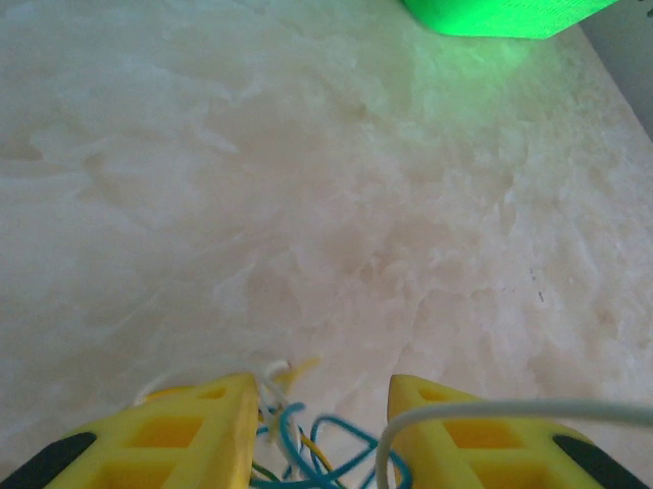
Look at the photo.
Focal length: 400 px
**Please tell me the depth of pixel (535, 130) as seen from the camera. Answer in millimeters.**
Looks like 306 millimeters.

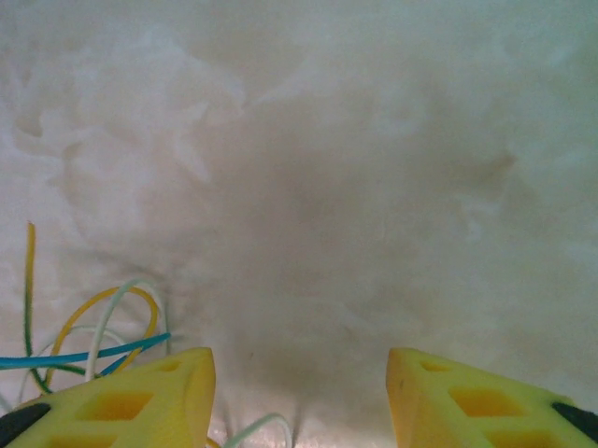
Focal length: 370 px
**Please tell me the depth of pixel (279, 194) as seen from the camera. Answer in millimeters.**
Looks like 109 millimeters.

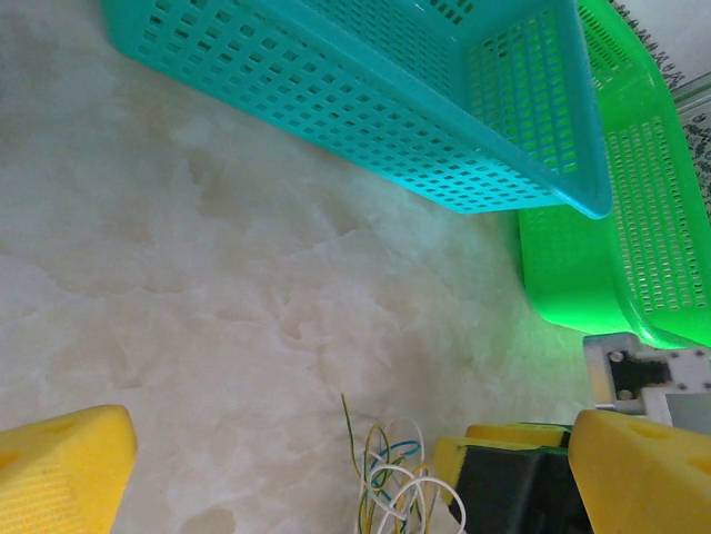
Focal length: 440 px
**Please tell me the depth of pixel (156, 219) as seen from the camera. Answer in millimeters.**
Looks like 216 millimeters.

